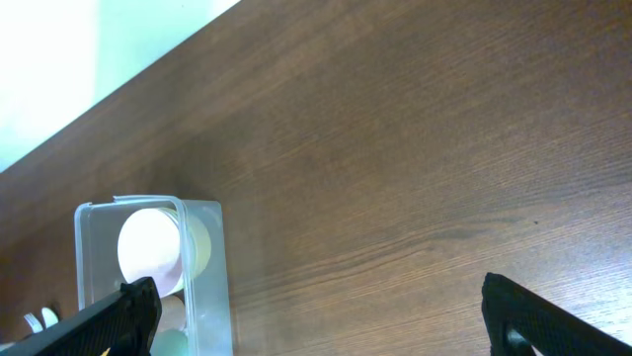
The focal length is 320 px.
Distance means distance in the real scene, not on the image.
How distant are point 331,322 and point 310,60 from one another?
1.134 ft

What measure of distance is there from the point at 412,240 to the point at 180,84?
41.6cm

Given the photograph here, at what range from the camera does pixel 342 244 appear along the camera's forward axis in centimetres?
40.9

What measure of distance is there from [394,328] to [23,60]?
1.948 feet

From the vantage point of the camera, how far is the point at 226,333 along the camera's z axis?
454 mm

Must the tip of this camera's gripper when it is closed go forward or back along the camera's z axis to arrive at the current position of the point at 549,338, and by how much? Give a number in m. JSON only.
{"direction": "back", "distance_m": 0.030}

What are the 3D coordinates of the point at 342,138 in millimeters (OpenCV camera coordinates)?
(37, -49, 413)

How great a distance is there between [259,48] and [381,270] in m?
0.345

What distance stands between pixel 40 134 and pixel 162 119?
0.904 ft

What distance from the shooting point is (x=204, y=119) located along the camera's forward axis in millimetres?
487

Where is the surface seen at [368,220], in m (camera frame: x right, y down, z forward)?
(0.069, 0.054, 0.399)

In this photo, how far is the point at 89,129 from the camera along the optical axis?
22.53 inches

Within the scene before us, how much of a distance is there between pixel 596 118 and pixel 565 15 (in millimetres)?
114

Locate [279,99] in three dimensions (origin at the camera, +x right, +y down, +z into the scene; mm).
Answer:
(-46, -107, 445)

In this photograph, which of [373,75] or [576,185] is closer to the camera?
[576,185]

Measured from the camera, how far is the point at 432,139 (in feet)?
1.236

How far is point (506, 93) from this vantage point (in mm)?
352

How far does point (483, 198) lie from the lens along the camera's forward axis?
0.356m

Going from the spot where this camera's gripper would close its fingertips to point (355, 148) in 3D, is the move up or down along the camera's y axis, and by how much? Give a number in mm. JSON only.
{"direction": "up", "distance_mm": 70}

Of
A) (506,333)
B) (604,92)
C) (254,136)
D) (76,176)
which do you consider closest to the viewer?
(506,333)

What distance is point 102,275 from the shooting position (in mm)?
453

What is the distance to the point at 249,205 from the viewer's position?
1.498 ft

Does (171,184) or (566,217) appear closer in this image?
(566,217)

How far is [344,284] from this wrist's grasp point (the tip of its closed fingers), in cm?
33.0

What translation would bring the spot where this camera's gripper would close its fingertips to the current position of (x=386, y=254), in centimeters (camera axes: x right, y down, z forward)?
(9.0, 6.0, 29.5)

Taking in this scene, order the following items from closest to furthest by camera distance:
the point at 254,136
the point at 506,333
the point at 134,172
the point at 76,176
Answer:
the point at 506,333
the point at 254,136
the point at 134,172
the point at 76,176

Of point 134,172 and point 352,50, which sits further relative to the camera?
point 134,172
